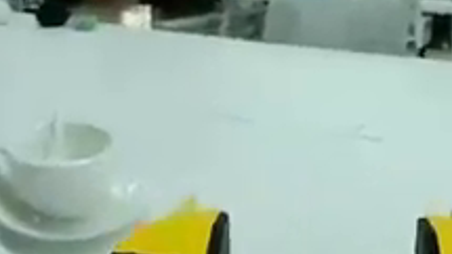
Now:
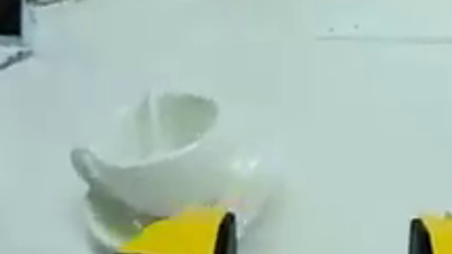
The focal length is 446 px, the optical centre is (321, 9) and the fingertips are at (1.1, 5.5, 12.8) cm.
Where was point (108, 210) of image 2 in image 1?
[11, 203]
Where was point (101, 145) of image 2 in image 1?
[14, 147]
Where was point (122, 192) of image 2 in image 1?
[26, 189]
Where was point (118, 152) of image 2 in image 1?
[28, 153]
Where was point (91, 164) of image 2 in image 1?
[1, 162]
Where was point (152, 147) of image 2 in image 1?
[50, 156]
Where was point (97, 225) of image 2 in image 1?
[3, 214]
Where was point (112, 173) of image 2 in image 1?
[22, 170]
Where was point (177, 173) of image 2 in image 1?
[68, 181]
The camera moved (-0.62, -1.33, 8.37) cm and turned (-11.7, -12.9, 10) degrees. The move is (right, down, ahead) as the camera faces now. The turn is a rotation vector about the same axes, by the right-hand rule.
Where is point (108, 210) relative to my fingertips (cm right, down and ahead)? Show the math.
Same point in image 1: (11, 203)
Lens distortion: too large to triangulate
Depth by eye ~ 26.8 cm
Right of the camera ~ -15.2 cm
Down from the camera ~ 14.4 cm
Offset = (right, down, depth) - fingertips = (-15.2, 14.4, 26.8) - (1.1, 5.5, 12.8) = (-16.3, 8.9, 14.0) cm
Would closing now pinch that exact spot? no
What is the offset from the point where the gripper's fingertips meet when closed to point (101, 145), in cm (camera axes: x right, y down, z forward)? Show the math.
Same point in image 1: (14, 147)
Lens distortion: too large to triangulate
Depth by eye ~ 27.1 cm
Right of the camera ~ -15.1 cm
Down from the camera ~ 9.4 cm
Offset = (right, down, depth) - fingertips = (-15.1, 9.4, 27.1) - (1.1, 5.5, 12.8) = (-16.2, 3.9, 14.3) cm
Would closing now pinch that exact spot? no
